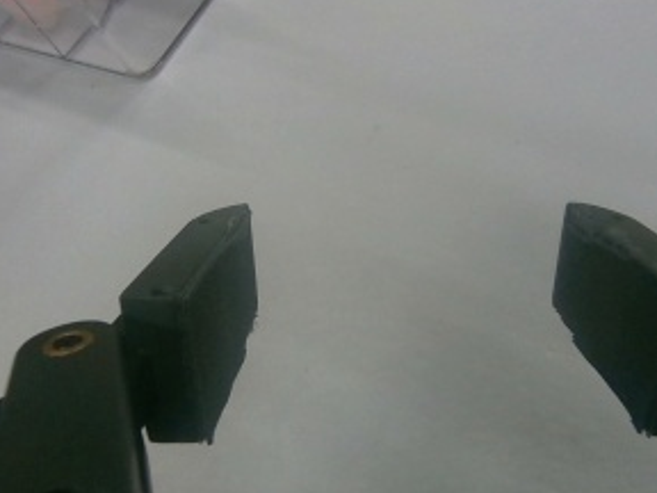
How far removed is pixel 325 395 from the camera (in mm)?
140

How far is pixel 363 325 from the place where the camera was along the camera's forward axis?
5.78 inches

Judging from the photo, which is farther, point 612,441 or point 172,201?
point 172,201

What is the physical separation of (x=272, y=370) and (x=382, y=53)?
128 mm

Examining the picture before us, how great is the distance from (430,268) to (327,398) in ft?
0.161

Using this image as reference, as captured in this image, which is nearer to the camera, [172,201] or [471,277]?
[471,277]

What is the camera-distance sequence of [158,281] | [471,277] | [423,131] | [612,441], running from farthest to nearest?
[423,131] > [471,277] > [612,441] > [158,281]

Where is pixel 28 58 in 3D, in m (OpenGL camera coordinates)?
(-0.129, 0.081, -0.224)

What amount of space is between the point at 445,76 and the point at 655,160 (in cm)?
7.9

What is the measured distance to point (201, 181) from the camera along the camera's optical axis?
180 mm

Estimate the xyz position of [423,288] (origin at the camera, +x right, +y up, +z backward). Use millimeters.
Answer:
(29, -13, -149)

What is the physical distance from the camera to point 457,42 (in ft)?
0.626

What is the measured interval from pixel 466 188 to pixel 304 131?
6.3 centimetres

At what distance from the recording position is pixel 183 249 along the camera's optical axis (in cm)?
8.6

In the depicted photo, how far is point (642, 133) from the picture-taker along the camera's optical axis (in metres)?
0.160

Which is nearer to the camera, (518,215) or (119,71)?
(518,215)

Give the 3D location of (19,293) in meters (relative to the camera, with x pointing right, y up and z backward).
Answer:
(-0.100, -0.015, -0.171)

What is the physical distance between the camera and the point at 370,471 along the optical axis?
0.424ft

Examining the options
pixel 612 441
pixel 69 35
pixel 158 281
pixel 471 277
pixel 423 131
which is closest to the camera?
pixel 158 281

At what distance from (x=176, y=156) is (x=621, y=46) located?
0.563ft

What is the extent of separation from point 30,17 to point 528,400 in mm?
221

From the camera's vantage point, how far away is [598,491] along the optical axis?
0.386 feet

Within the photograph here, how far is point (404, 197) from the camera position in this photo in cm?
16.4
